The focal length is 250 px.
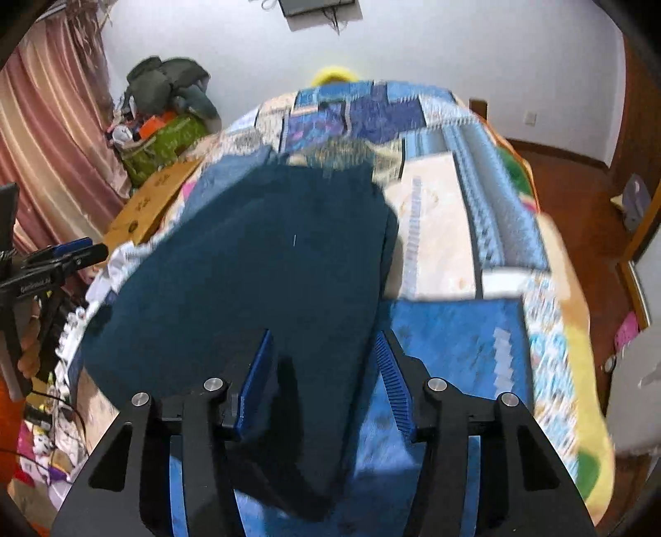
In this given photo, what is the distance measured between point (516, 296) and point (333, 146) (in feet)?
1.372

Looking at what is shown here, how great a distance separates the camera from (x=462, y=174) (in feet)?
1.060

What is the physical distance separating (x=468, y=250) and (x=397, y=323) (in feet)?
0.354

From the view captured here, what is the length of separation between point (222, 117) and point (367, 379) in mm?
1969

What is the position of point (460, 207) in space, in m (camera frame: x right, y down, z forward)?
(0.162, -0.079, 0.264)

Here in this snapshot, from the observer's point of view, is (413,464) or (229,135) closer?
(413,464)

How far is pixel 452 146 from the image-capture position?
1.251 feet

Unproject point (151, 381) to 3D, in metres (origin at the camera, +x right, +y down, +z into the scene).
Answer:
(-0.117, 0.073, 0.133)

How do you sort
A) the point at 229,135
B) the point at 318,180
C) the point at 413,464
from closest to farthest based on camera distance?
the point at 413,464 → the point at 318,180 → the point at 229,135

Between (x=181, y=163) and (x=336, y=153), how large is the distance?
0.766 m

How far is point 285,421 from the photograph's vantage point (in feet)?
0.396

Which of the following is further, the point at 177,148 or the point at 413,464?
the point at 177,148

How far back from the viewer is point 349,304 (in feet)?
0.546

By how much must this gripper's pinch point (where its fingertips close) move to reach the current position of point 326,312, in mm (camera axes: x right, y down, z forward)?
(1, -12, 33)

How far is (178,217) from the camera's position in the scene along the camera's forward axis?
533 mm

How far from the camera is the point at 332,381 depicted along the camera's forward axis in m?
0.138

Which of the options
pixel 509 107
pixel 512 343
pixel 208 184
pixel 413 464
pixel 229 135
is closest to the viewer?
pixel 413 464

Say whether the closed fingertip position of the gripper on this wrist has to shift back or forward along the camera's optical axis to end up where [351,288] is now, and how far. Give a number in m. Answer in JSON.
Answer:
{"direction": "forward", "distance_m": 0.044}

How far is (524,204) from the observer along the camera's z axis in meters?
0.242

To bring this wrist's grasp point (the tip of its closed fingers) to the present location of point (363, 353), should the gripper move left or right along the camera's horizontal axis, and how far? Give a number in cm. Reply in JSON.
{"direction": "right", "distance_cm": 2.4}

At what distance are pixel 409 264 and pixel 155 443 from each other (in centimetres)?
24.2

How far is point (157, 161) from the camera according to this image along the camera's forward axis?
132.4 cm

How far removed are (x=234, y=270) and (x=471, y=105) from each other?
99.6 centimetres

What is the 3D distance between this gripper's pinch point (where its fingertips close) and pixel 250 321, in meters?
0.055

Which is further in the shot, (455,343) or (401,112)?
(401,112)

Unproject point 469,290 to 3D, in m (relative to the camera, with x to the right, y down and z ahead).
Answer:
(0.128, 0.014, 0.198)

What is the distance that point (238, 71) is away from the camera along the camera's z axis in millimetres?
1190
